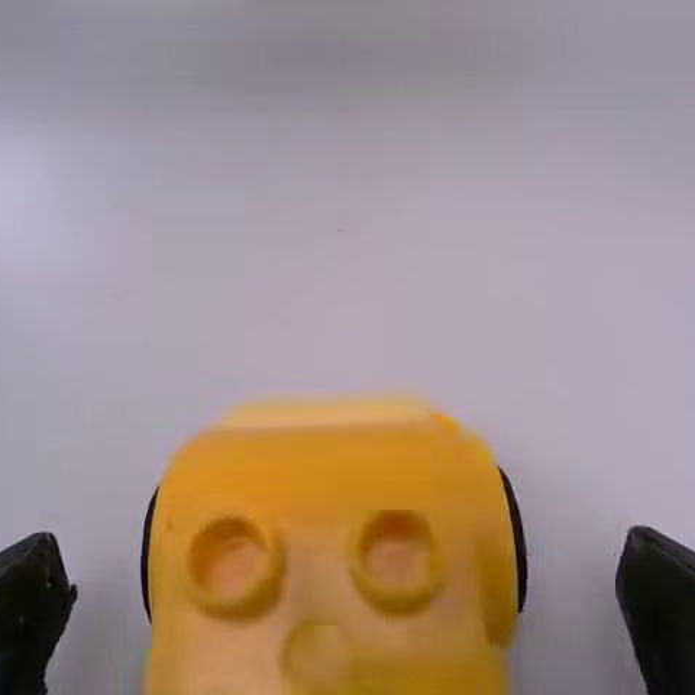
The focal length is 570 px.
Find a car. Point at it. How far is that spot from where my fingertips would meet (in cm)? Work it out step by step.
Where the fingertips would meet: pixel (343, 562), depth ≈ 9.5 cm
Car: pixel (330, 581), depth ≈ 7.5 cm
Ahead = object depth − fingertip depth = 7.5 − 9.5 = -2.0 cm
Right of the fingertips ≈ -0.2 cm
Down from the fingertips ≈ -0.5 cm
Straight-line distance = √(ahead² + right² + down²) = √((-2.0)² + (-0.2)² + (-0.5)²) = 2.1 cm
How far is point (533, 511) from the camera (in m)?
0.120
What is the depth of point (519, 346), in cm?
14.6
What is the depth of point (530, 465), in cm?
12.6
